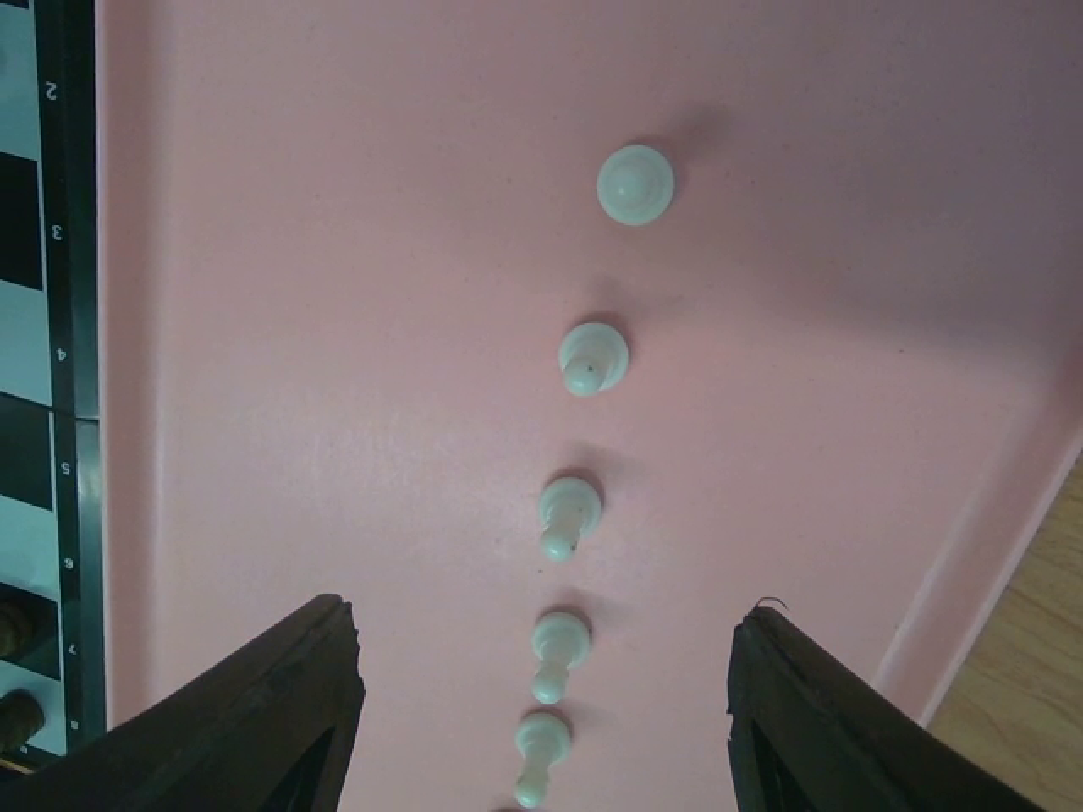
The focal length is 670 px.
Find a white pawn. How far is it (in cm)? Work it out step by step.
Position in the image: (562, 635)
Endpoints: (561, 613), (561, 697)
Span in the image = 697 − 613 = 84 px
Actual span ≈ 2.2 cm
Depth = focal length × actual span / span in the image = 670 × 2.2 / 84 = 17.5 cm
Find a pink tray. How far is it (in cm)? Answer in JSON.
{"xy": [359, 237], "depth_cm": 15.7}
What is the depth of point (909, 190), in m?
0.132
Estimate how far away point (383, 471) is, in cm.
17.6
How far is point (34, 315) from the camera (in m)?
0.167
